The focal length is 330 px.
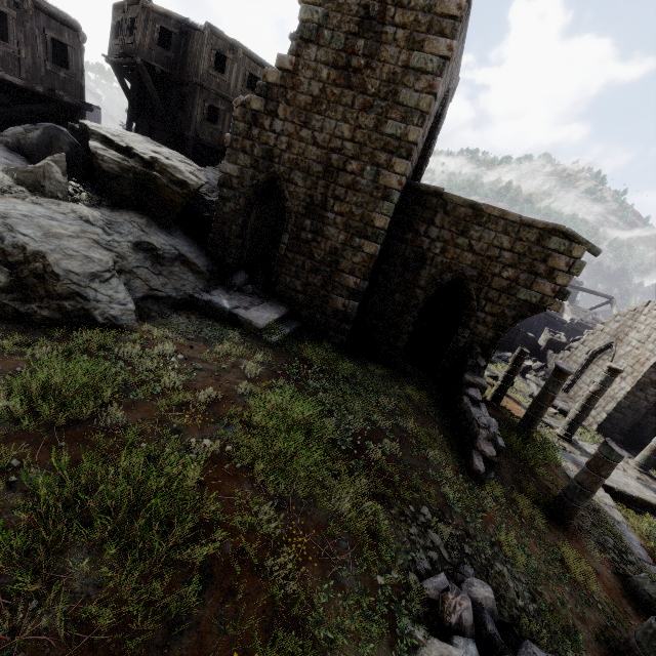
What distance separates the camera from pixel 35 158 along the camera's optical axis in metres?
11.0

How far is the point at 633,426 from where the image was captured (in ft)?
55.9

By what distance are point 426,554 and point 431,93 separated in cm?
1085

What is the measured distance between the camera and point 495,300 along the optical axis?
35.7ft

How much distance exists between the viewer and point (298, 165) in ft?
34.3

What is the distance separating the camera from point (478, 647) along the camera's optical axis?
4.56m

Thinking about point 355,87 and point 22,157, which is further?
point 22,157

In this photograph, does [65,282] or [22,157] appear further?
[22,157]

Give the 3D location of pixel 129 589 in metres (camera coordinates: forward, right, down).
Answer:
(3.14, -1.90, 2.50)

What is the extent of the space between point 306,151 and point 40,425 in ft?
31.4

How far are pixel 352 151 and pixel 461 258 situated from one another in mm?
4887

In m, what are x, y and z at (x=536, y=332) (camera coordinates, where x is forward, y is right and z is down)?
(31.55, 20.06, 0.44)

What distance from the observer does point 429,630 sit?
14.7ft

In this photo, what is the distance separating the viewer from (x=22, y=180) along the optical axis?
8.85 meters

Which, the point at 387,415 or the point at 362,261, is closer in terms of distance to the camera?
the point at 387,415

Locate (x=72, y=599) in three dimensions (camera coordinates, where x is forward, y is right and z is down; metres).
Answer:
(2.91, -2.27, 2.41)

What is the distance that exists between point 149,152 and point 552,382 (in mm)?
15914

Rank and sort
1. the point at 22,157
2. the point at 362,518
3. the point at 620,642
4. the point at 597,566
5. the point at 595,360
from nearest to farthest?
the point at 362,518 → the point at 620,642 → the point at 597,566 → the point at 22,157 → the point at 595,360

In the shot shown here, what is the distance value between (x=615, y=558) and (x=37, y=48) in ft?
86.7

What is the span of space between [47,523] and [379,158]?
10.4 meters

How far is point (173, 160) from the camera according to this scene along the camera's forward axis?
12.0 meters

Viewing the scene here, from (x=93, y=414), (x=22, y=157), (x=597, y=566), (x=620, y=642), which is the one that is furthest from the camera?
(x=22, y=157)

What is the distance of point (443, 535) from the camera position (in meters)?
6.22
